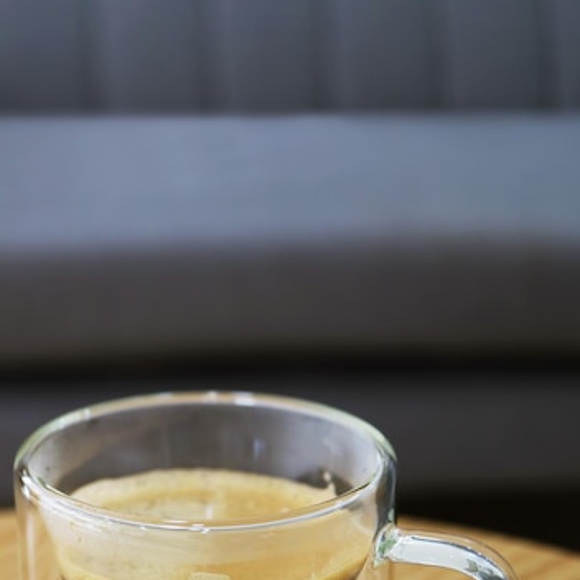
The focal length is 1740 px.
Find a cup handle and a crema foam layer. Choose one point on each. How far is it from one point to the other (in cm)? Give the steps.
Cup handle: pixel (460, 564), depth ~ 35.3 cm
Crema foam layer: pixel (211, 551), depth ~ 33.7 cm
Difference in the image plane ~ 5.0 cm
Depth difference = 35.3 - 33.7 = 1.6 cm
Total distance = sqrt(difference in the image plane**2 + depth difference**2) = sqrt(5.0**2 + 1.6**2) = 5.2 cm
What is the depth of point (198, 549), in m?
0.337
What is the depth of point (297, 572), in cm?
34.7
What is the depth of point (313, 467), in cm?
40.1
